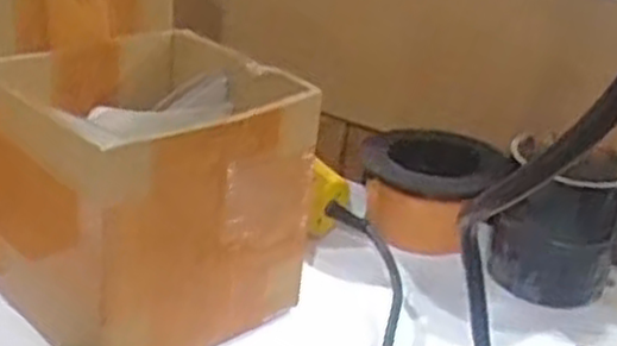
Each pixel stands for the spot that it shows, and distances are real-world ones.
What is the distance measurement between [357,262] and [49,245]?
0.742 ft

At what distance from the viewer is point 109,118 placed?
540 millimetres

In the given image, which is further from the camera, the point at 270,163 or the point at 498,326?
the point at 498,326

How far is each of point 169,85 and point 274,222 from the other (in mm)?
145

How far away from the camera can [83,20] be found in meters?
0.574

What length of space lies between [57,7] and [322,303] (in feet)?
0.843

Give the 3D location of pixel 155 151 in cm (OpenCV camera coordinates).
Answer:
(-8.0, -1.1, 47.0)

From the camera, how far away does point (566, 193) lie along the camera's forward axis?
23.77 inches

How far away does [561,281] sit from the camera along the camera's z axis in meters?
0.649

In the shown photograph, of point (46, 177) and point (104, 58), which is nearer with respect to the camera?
point (46, 177)

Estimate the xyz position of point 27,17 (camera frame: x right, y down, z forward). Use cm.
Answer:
(-16.9, -9.4, 53.7)

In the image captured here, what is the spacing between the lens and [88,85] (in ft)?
1.910

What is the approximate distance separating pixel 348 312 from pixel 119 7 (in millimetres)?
251

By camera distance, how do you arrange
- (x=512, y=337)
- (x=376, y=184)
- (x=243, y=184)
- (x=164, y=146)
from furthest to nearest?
(x=376, y=184), (x=512, y=337), (x=243, y=184), (x=164, y=146)

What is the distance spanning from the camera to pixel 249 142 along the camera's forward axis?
0.511 metres

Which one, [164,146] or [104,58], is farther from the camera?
[104,58]

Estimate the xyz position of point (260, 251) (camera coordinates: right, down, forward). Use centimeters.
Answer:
(-2.9, 4.8, 55.7)

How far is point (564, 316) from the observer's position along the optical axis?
616mm

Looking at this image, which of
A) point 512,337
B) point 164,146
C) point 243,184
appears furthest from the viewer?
point 512,337

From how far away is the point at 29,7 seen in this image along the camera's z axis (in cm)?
53.5

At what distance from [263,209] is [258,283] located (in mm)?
52

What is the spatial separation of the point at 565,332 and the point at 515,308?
0.112ft

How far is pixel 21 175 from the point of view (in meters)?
0.505
